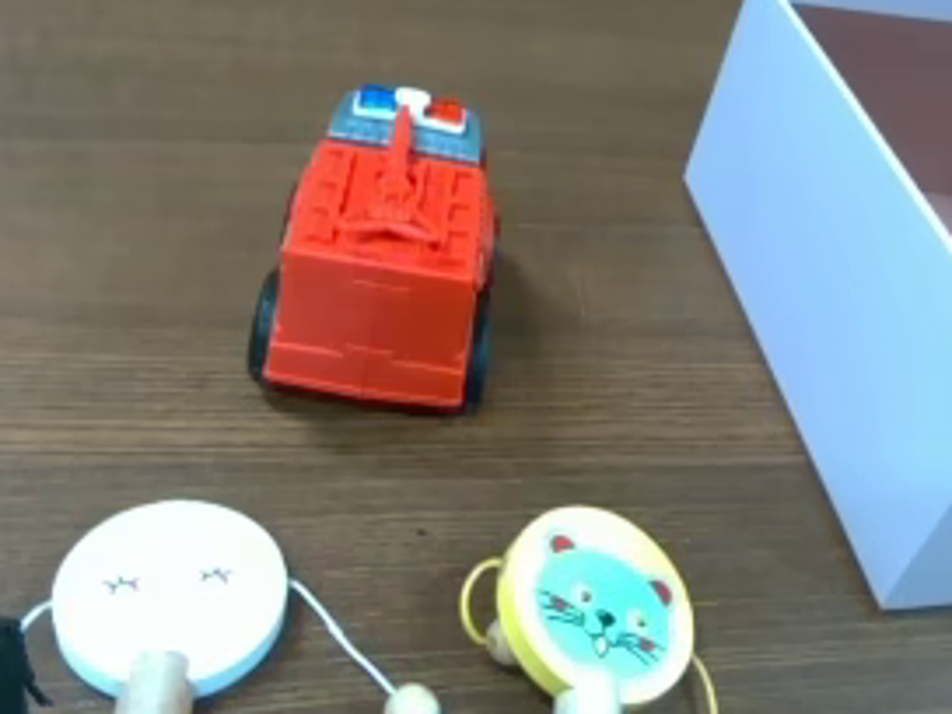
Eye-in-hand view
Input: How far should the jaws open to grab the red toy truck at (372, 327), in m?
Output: Around 0.050 meters, I'd say.
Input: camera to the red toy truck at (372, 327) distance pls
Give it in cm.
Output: Approximately 28.1 centimeters.
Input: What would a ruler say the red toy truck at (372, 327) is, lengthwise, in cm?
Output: Maybe 8.3 centimeters.
